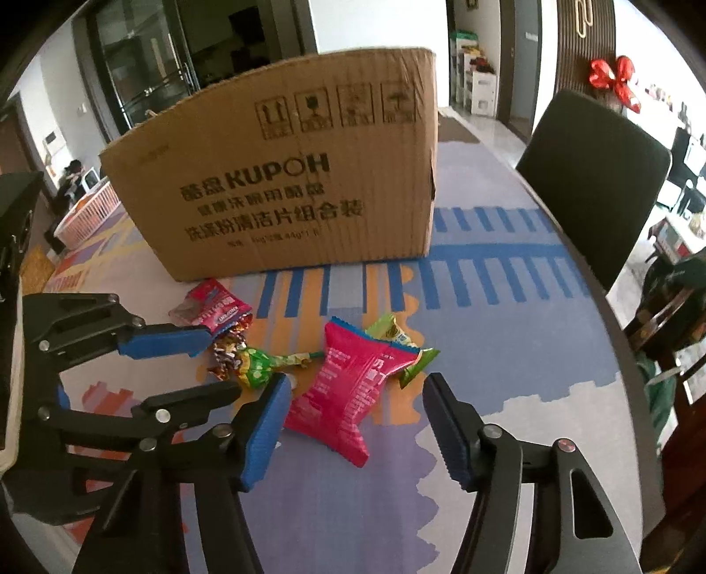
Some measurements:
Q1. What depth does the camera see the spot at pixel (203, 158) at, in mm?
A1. 125mm.

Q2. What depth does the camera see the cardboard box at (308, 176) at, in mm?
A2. 143mm.

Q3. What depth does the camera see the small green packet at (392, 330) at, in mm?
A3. 160mm.

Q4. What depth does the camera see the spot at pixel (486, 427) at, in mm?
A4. 72mm.

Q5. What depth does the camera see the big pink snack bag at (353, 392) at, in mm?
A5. 122mm.

